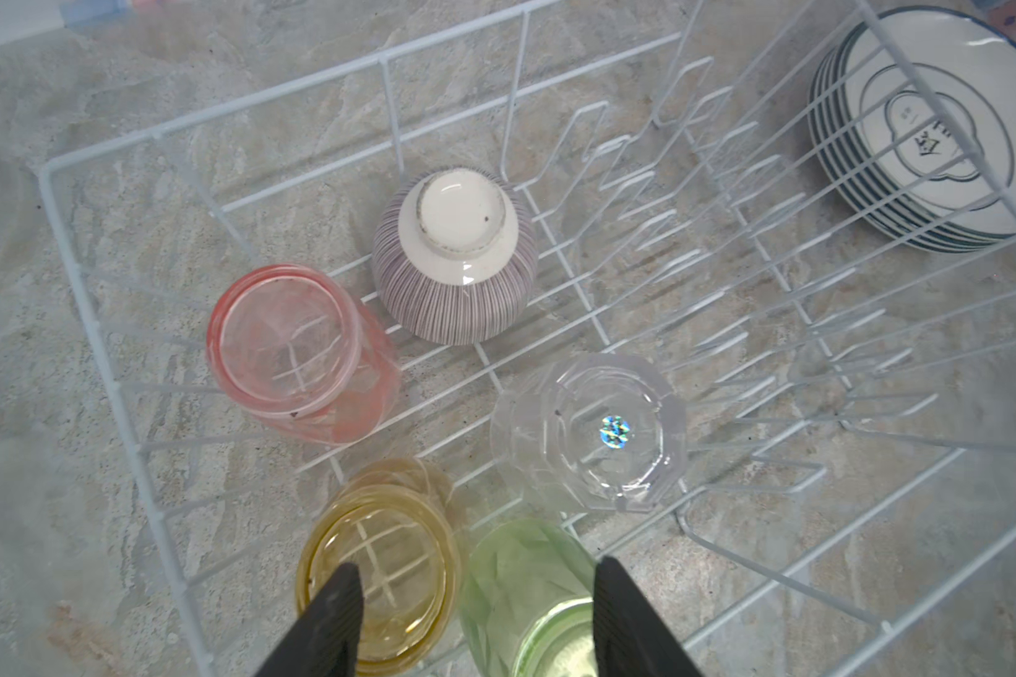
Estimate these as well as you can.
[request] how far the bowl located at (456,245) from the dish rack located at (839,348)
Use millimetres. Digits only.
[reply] 321
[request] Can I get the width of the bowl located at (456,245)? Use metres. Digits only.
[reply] 0.100
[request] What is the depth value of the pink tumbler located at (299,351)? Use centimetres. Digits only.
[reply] 17.7
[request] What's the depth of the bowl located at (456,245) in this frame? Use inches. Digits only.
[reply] 8.8
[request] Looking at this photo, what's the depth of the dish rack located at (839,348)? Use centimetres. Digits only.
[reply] 32.8
